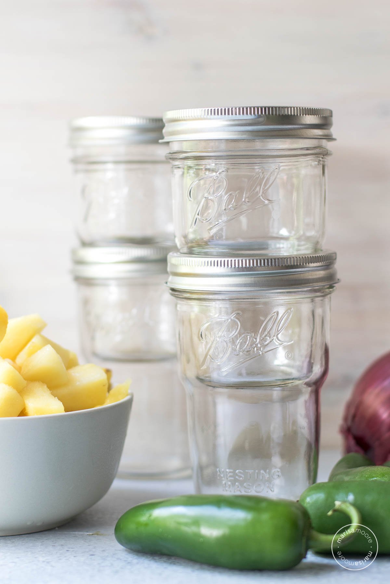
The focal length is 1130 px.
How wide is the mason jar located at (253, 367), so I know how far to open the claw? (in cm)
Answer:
Around 8.1 centimetres across.
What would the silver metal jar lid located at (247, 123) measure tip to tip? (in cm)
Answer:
close to 8.8 centimetres
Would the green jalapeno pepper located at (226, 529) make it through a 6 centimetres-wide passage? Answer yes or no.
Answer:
yes
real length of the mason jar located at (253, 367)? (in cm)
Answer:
13.1 centimetres end to end.
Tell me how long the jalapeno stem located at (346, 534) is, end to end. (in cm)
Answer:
Roughly 2.9 centimetres at its longest.
